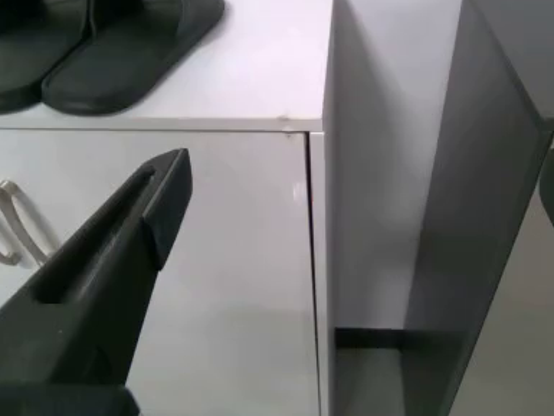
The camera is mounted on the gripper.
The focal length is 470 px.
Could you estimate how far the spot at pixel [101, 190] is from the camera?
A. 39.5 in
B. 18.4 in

B

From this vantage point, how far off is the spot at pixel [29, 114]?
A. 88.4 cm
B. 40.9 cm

B

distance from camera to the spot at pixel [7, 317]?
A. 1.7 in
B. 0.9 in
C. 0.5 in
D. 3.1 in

D

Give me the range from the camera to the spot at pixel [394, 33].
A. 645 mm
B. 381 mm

A

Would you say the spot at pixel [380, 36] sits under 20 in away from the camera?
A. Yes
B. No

B

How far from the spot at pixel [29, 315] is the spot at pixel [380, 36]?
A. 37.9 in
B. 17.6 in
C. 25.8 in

C

